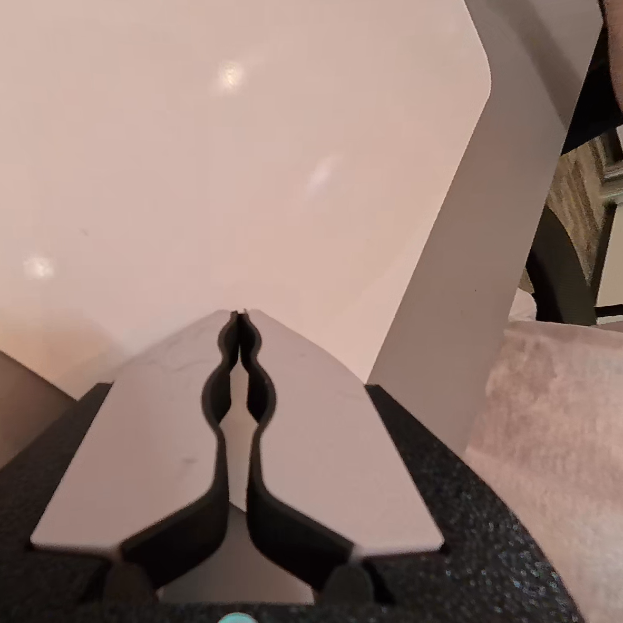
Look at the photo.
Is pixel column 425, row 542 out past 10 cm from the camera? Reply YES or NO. NO
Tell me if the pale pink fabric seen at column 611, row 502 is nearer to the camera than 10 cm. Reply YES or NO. NO
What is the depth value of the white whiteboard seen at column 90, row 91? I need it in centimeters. 11.9 cm
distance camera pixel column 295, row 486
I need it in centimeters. 7.0 cm
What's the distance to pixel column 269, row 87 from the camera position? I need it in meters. 0.171 m
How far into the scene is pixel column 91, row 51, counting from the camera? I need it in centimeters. 12.0 cm
